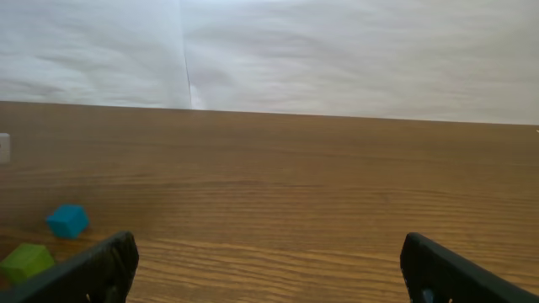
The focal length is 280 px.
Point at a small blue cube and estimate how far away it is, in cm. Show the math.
Location: (68, 221)
Edges: (58, 209), (79, 233)
Span in the image = sqrt((79 - 58)**2 + (233 - 209)**2) = 32 px
Physical span ~ 3.7 cm
Depth = focal length * physical span / span in the image = 280 * 3.7 / 32 = 32.4 cm
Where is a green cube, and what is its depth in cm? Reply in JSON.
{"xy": [29, 260], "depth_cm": 26.0}
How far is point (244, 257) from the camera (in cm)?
29.9
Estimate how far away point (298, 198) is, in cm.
38.5
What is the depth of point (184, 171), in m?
0.435
